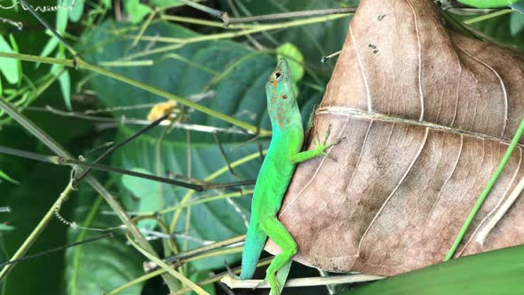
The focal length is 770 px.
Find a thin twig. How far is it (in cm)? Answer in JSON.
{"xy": [300, 282], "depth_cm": 34.1}
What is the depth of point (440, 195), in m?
0.30
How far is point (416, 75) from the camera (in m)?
0.30
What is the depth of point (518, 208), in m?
0.30
